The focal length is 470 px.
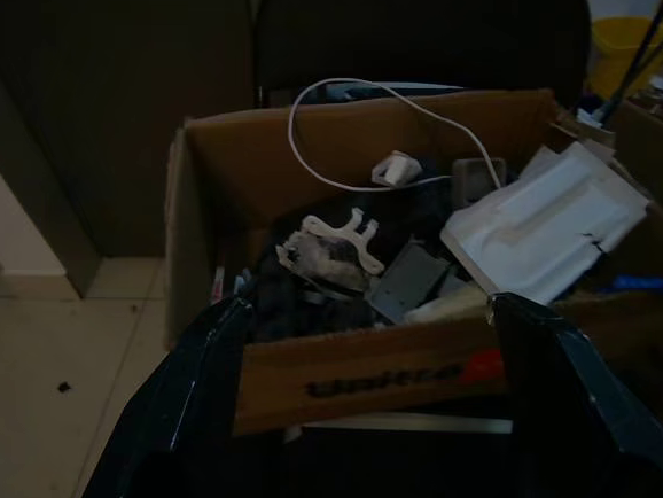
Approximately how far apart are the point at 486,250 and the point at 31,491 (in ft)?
3.018

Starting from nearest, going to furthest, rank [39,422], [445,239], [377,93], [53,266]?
[445,239] < [377,93] < [39,422] < [53,266]

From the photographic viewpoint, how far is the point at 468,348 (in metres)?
0.403

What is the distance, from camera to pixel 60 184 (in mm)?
1059

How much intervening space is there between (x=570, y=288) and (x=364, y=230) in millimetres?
209

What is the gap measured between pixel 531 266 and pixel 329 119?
0.966 feet

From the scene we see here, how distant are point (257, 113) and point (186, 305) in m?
0.263

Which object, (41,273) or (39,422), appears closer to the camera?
(39,422)

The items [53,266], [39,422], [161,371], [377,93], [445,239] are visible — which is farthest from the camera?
[53,266]

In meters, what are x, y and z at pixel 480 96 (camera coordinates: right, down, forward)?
(0.189, -0.193, 0.592)

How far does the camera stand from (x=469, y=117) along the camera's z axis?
1.979ft

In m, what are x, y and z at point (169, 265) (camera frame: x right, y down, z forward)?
(-0.136, 0.014, 0.396)

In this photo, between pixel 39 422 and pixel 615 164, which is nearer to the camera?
pixel 615 164

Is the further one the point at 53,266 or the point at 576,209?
the point at 53,266

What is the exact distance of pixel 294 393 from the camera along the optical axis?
419 millimetres

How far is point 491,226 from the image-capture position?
0.442 meters

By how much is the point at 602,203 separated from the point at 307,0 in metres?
0.425

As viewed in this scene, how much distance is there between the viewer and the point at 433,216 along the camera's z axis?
0.485 meters

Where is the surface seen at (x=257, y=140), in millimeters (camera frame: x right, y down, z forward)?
(-90, -133, 576)

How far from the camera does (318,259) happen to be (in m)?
0.521

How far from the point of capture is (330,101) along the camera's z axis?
0.597m

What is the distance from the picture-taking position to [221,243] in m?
0.653

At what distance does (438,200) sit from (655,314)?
0.226 metres
